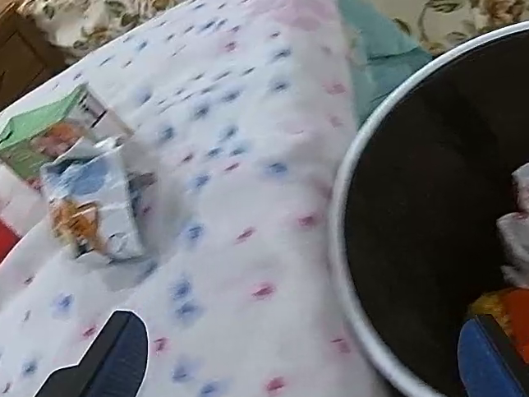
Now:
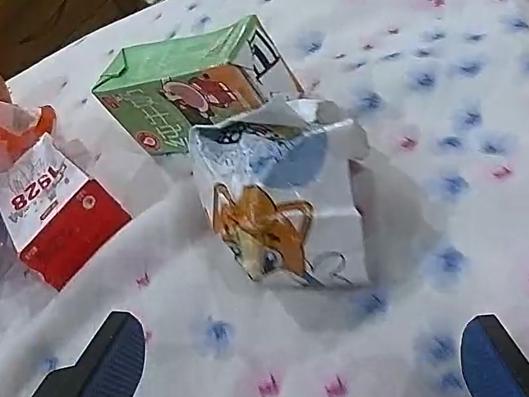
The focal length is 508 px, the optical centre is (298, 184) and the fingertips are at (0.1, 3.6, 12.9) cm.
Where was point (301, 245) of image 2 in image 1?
[96, 231]
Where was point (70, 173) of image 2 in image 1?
out of view
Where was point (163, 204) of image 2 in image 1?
[40, 224]
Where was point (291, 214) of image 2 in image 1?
[86, 211]
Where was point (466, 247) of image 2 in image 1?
[205, 221]
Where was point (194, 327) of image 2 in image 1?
[53, 302]
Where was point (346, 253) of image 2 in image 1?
[124, 233]
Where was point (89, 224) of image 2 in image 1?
out of view
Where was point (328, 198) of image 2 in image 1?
[110, 198]
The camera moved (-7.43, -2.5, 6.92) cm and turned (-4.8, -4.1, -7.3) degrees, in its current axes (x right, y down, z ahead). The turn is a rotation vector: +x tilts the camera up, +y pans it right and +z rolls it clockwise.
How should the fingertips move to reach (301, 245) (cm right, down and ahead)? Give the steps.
Same point in image 1: (96, 231)
Lens distortion: too large to triangulate
Estimated depth: about 14.4 cm
Right of the camera = (x - centre x) * depth / focal length = (301 - 298) * 14.4 / 508 = 0.1 cm
Down from the camera = (y - centre y) * depth / focal length = (245 - 184) * 14.4 / 508 = 1.7 cm
From the fingertips = (right, down, depth) - fingertips = (0.1, 1.7, 14.4) - (0.1, 3.6, 12.9) = (0.0, -1.9, 1.5) cm
Between the fingers? no
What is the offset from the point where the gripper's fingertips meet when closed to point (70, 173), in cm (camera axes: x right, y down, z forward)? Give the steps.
Same point in image 1: out of view, so can't triangulate
Estimated depth: about 21.5 cm
Right of the camera: about -10.4 cm
Down from the camera: about -0.5 cm
From the fingertips = (right, down, depth) - fingertips = (-10.4, -0.5, 21.5) - (0.1, 3.6, 12.9) = (-10.5, -4.1, 8.6) cm
Between the fingers? no
